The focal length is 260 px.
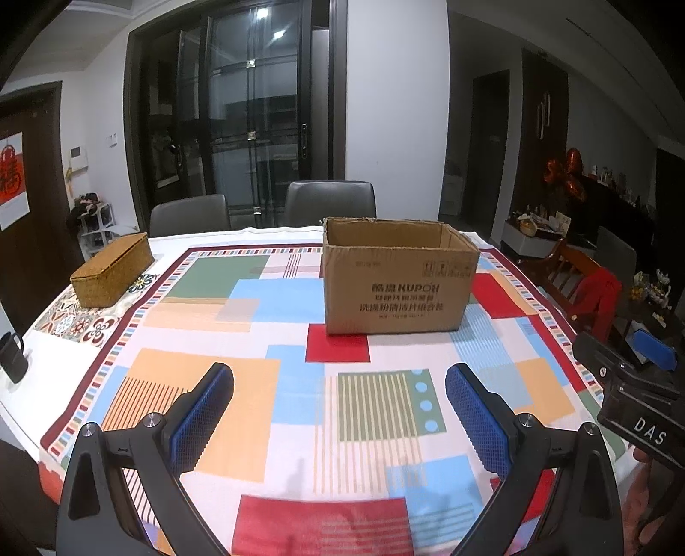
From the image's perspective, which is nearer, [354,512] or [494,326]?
[354,512]

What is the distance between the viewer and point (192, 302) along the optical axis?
494 millimetres

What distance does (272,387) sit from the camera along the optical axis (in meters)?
0.34

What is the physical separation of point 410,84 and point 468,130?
244.8cm

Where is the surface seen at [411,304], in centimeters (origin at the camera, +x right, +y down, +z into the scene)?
(10.9, 2.1, 38.9)

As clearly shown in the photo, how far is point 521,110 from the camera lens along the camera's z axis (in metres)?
1.62

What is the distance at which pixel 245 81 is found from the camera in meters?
1.17

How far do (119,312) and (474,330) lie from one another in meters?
0.76

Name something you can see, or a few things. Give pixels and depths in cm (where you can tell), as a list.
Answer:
- counter (240, 265): 62.7 cm
- cardboard box (400, 278): 36.4 cm
- woven box (111, 270)

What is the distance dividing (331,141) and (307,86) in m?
0.39

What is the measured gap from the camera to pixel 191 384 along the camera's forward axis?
325 mm

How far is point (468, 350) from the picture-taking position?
0.39m

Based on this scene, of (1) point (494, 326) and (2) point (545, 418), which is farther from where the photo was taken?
(1) point (494, 326)

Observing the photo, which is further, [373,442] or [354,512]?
[373,442]

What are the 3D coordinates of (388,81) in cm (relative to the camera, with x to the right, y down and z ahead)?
(27.2, -115.4, 109.1)

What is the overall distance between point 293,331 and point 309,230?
1.551 feet

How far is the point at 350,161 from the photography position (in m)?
1.37

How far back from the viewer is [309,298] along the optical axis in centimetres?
51.0
